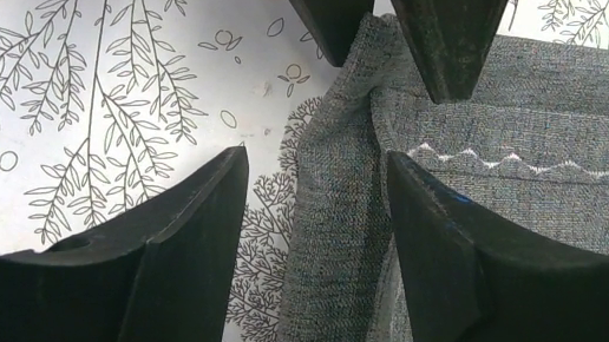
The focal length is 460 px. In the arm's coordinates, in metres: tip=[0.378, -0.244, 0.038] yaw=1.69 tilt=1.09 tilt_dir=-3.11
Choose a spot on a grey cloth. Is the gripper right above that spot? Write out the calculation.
Grey cloth: at (577, 142)
Where the gripper would land: (311, 162)
Error right in the image ≈ 0.100 m
Error up in the image ≈ 0.008 m
Image right, in the arm's axes = (cos(yaw), sin(yaw)) = (cos(1.69), sin(1.69)) = (-0.119, 0.993)
Image up, in the arm's axes = (-sin(yaw), cos(yaw)) = (-0.993, -0.119)
Move = error right × image right + error up × image up = 0.100 × (-0.119, 0.993) + 0.008 × (-0.993, -0.119) = (-0.020, 0.098) m
Target = tip + move = (0.378, -0.244) + (-0.020, 0.098) = (0.358, -0.146) m
Length of the move = √((-0.020)² + 0.098²) = 0.100 m
Lined up (within 0.02 m)? 0.100 ≥ 0.02, so no
